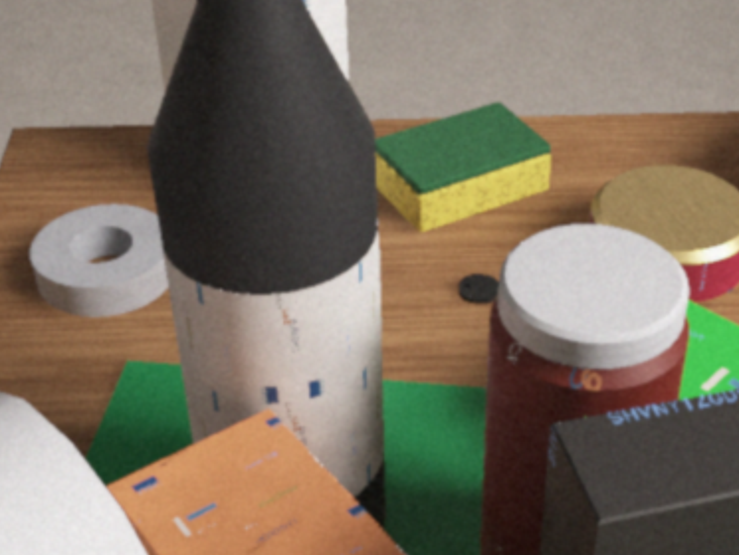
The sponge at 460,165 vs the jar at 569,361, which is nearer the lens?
jar
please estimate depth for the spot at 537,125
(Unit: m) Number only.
0.804
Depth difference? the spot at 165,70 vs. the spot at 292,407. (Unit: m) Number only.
0.244
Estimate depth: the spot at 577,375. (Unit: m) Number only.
0.430
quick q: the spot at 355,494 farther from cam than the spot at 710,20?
no
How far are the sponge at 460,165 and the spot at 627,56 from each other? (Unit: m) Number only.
2.057
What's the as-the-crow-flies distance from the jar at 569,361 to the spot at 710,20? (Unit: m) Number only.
2.522
